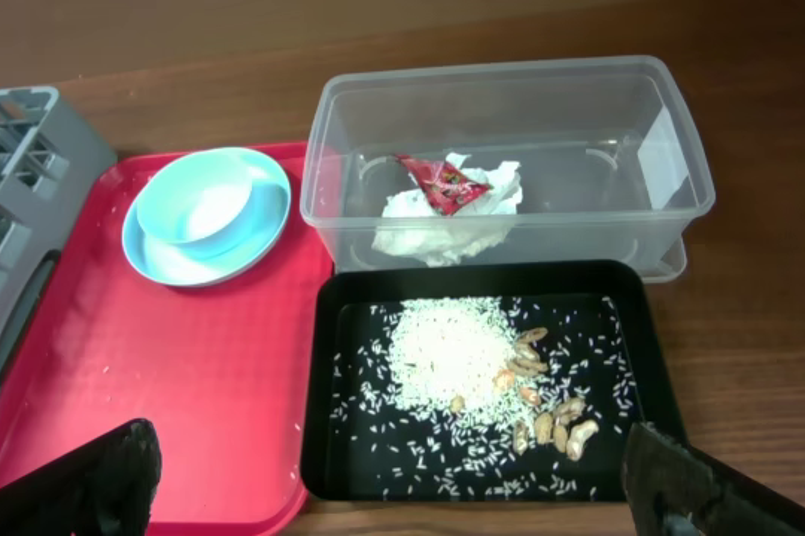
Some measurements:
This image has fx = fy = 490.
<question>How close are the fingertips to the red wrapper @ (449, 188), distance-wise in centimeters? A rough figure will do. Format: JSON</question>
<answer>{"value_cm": 37}</answer>
